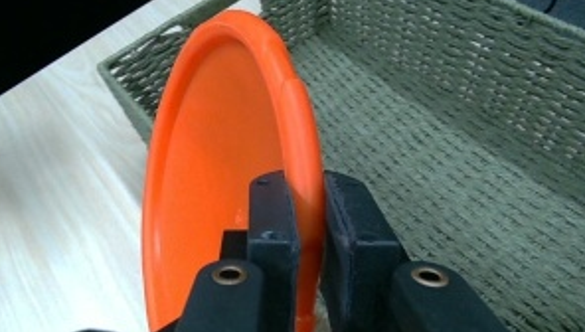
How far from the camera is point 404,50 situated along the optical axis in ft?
1.450

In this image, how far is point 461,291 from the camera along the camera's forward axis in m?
0.067

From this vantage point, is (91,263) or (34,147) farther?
(34,147)

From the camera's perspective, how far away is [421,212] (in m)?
0.369

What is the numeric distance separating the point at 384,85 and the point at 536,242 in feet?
0.653

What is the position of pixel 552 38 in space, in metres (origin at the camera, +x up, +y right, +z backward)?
(0.090, 0.183, -0.318)

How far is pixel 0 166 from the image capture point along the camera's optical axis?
46.8cm

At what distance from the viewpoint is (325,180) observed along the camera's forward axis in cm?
10.4

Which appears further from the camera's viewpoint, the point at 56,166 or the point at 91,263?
the point at 56,166

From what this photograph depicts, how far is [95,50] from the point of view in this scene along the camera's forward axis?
1.830 ft

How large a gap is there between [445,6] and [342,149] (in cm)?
14.8

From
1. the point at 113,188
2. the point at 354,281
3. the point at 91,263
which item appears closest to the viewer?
the point at 354,281

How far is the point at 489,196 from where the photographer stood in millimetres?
369

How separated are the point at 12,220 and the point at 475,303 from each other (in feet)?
1.581

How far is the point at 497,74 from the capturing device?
371mm

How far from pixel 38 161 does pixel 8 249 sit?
0.107 metres

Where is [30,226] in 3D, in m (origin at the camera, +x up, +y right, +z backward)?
(-0.061, -0.268, -0.417)
